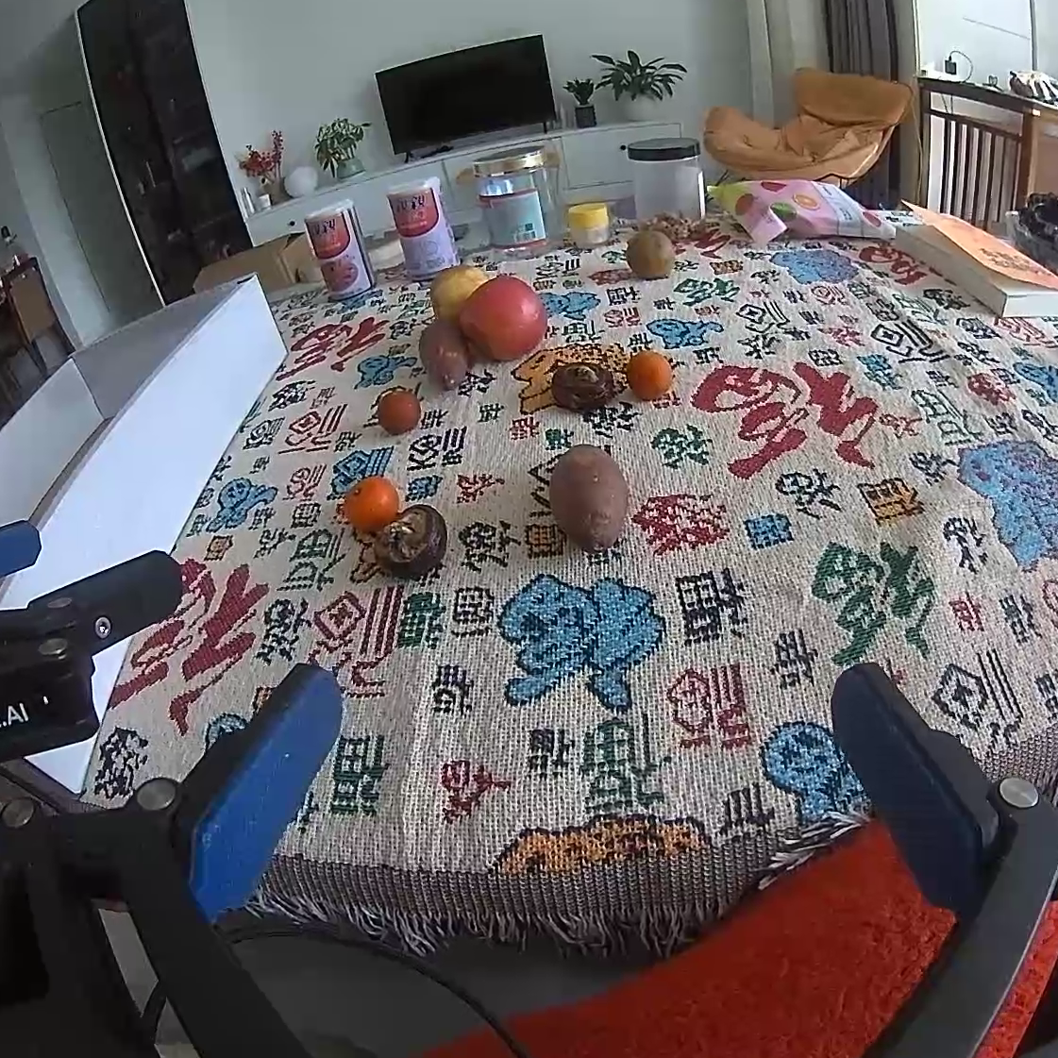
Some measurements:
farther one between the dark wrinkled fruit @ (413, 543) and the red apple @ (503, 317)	the red apple
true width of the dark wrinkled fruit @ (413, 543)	4 cm
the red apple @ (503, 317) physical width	6 cm
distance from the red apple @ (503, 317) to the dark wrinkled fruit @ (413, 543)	21 cm
